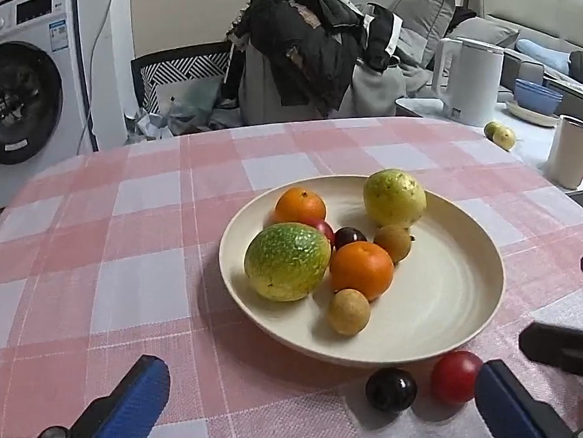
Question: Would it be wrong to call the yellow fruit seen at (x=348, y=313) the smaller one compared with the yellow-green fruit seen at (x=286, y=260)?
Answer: No.

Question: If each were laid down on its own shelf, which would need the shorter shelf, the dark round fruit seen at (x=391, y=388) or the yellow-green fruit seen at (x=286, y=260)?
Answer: The dark round fruit.

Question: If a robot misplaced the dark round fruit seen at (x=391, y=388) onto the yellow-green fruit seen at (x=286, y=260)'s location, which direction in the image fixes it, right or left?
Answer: Right.

